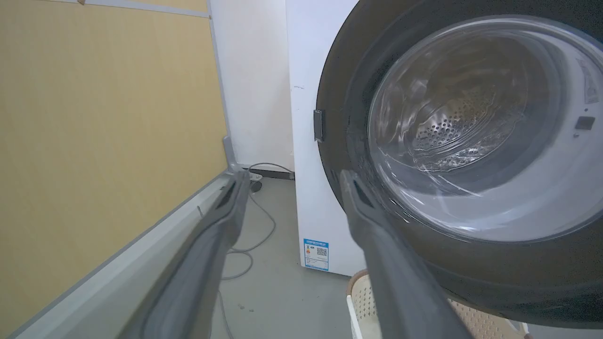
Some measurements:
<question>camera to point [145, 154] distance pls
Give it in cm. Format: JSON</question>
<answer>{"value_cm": 75.5}</answer>
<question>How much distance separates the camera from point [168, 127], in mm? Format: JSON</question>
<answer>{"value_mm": 828}</answer>
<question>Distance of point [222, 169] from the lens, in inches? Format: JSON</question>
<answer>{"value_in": 45.5}</answer>
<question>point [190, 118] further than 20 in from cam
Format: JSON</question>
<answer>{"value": true}</answer>
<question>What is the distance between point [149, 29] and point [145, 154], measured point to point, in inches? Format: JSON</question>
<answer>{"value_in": 15.5}</answer>
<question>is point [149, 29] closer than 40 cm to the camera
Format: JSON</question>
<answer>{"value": false}</answer>
